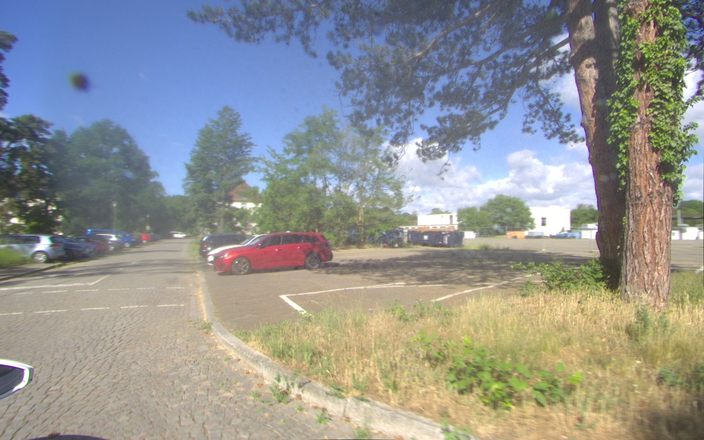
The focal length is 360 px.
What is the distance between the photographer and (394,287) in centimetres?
919

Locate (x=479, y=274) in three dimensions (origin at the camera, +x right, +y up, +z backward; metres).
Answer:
(3.97, -1.44, -11.24)

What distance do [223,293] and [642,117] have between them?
914 centimetres

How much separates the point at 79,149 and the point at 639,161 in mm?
98130

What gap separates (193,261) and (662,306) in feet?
65.0

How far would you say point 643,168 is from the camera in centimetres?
573

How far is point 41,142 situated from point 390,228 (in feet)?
197

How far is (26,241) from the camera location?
18.1 m

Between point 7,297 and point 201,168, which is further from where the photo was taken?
point 201,168

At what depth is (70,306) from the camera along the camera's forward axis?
7.25 metres

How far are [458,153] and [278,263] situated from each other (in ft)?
24.6

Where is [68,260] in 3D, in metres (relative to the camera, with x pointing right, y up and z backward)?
(-15.32, -1.77, -19.43)

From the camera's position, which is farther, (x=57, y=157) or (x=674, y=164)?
(x=57, y=157)

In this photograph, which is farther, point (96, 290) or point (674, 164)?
point (96, 290)

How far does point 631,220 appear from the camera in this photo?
5938mm

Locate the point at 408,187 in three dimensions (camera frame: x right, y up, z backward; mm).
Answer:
(4760, 3162, -30469)

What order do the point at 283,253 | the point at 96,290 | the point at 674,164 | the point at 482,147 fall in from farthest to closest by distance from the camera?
1. the point at 283,253
2. the point at 482,147
3. the point at 96,290
4. the point at 674,164

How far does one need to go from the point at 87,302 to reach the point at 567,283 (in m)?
10.1

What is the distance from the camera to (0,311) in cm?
674

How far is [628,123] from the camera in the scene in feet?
19.0

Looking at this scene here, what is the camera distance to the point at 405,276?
11.4 meters

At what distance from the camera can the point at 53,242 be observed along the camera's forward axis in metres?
18.8

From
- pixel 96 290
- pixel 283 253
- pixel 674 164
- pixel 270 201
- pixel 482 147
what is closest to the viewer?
pixel 674 164
